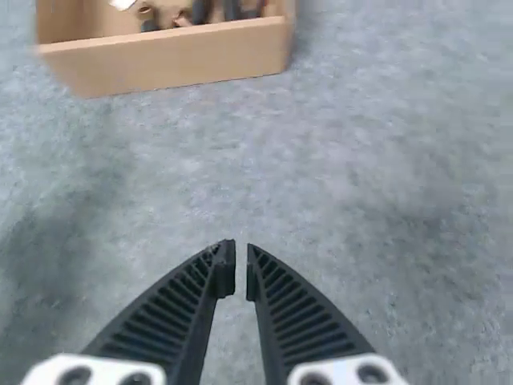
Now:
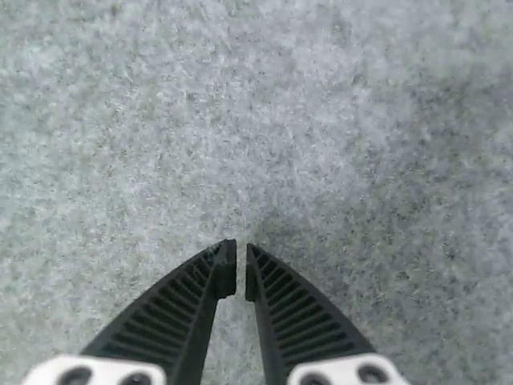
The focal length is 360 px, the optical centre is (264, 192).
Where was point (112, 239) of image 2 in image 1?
hidden
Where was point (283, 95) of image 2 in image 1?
[319, 207]
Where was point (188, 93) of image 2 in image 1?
[269, 198]
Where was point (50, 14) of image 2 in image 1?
[199, 142]
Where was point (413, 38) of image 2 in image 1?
[392, 187]
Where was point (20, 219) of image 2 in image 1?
[173, 252]
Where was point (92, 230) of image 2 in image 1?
hidden
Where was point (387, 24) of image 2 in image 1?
[379, 177]
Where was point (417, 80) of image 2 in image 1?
[391, 211]
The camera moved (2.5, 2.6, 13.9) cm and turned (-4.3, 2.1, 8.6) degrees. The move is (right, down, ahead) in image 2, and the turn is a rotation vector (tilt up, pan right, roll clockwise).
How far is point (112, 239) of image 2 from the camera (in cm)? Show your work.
In image 1: hidden, so can't triangulate
Depth by eye ≈ 14.9 cm
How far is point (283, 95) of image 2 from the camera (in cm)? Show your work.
In image 1: (319, 207)
Lens distortion: small
Corrected for the turn = (319, 207) rotated by (4.3, -2.1, -8.6) degrees = (305, 173)
Parallax in y = 173 - 95 = 78 px
Pixels from centre = 173 - 192 = -19 px
Depth = (focal length * move down - pixels from centre * move ahead) / parallax = (360 * 2.6 - (-19) * 13.9) / 78 = (936 - (-264.1)) / 78 = 1200.1 / 78 = 15.4 cm
